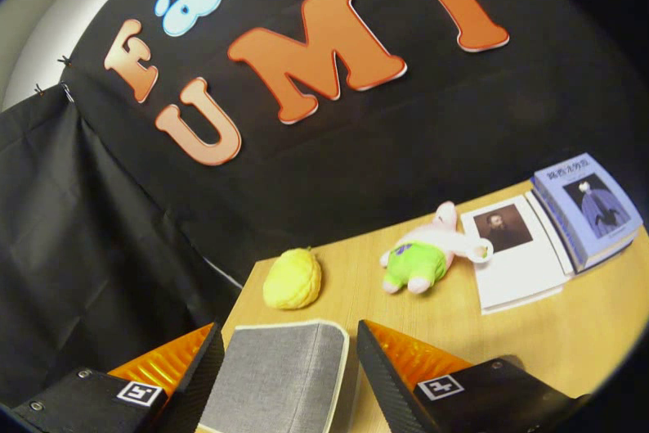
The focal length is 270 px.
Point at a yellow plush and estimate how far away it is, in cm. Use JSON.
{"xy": [293, 279], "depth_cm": 61.4}
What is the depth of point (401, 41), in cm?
45.0
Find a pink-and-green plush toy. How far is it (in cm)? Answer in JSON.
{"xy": [424, 253], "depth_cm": 44.1}
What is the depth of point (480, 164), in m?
0.576
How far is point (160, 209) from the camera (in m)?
1.107
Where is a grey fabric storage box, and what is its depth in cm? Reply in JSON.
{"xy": [277, 386], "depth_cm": 30.2}
